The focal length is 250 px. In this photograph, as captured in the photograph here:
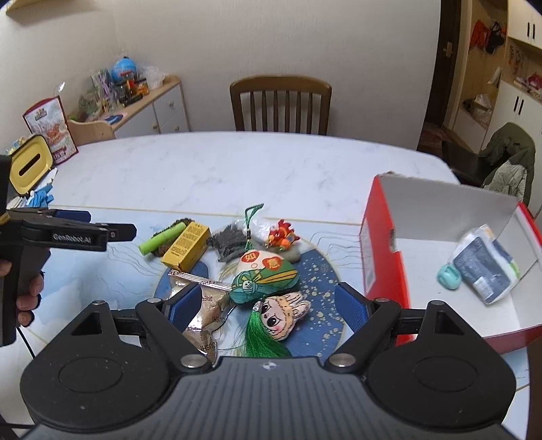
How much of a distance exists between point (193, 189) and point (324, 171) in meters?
0.25

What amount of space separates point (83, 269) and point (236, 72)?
1097mm

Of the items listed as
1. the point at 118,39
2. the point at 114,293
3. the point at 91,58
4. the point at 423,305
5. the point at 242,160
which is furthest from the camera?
the point at 118,39

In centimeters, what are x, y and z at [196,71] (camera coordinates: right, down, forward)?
(-36.1, -76.6, 105.7)

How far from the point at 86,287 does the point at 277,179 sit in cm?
38.2

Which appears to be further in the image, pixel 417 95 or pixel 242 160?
pixel 417 95

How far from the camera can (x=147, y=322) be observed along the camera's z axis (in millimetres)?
72

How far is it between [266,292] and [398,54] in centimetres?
122.2

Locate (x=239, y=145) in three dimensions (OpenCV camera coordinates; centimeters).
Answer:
(-6.8, -18.6, 56.6)

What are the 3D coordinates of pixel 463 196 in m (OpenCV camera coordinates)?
(0.276, -0.042, 0.281)

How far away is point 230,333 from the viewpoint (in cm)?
26.9

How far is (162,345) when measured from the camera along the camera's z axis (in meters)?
0.06

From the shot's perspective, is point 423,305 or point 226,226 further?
point 226,226

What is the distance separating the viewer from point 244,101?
1082 mm

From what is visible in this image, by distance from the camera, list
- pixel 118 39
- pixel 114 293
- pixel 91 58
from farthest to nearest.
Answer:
pixel 118 39
pixel 91 58
pixel 114 293

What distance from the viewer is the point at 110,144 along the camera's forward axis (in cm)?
65.8

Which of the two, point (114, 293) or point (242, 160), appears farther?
point (242, 160)

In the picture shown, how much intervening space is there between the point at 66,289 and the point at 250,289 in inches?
12.23

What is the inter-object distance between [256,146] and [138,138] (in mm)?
385

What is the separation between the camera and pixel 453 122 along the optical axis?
2188 mm

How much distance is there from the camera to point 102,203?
17.70 inches

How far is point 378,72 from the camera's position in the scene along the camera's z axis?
961 mm

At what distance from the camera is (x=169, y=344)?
0.06 meters
